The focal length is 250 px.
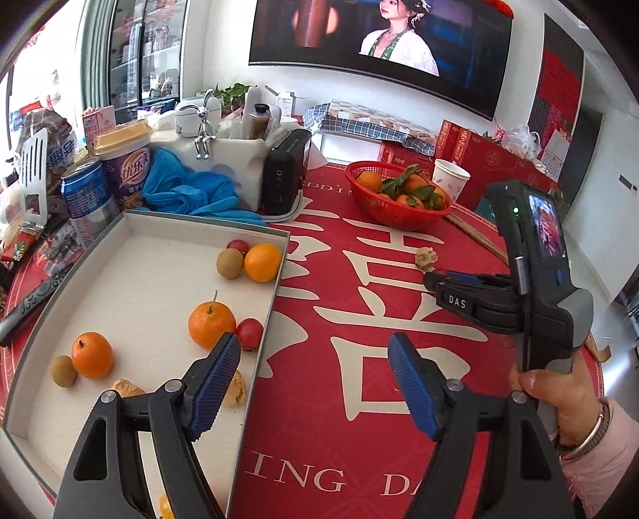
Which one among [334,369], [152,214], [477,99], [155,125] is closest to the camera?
[334,369]

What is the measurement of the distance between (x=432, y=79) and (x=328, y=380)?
1965mm

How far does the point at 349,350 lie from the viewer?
7.47 inches

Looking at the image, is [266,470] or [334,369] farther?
[334,369]

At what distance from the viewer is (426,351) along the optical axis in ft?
0.640

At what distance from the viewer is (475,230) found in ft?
1.192

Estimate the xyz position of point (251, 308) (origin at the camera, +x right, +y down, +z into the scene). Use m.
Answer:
(-0.053, 0.031, 0.203)

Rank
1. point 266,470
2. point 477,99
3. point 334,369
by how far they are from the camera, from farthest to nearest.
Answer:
point 477,99, point 334,369, point 266,470

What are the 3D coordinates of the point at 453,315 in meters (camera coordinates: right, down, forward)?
(0.150, 0.046, 0.228)

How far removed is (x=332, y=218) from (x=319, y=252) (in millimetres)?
76

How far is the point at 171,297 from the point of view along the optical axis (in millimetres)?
196

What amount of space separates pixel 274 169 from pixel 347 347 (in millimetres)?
209

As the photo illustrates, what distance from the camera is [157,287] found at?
0.200 metres

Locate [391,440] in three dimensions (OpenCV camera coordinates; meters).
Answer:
(0.055, 0.120, 0.138)

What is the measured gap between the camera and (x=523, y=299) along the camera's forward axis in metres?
0.114

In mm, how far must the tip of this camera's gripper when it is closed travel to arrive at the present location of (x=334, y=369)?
63

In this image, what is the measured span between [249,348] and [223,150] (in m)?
0.221

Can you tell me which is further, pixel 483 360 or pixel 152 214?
pixel 152 214

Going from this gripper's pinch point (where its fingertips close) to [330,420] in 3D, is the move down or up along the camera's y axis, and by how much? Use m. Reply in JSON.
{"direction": "down", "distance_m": 0.068}

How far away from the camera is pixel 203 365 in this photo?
77mm

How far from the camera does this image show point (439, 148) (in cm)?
128.7

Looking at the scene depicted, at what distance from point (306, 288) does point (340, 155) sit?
1.538m

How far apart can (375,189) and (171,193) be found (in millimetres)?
261

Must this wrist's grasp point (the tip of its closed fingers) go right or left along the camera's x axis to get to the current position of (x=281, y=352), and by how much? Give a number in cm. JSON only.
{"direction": "left", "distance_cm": 2.4}

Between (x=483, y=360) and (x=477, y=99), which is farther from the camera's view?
(x=477, y=99)

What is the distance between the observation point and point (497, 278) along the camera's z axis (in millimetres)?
199

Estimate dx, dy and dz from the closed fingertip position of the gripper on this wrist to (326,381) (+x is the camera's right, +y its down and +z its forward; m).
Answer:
(0.010, 0.046, 0.039)
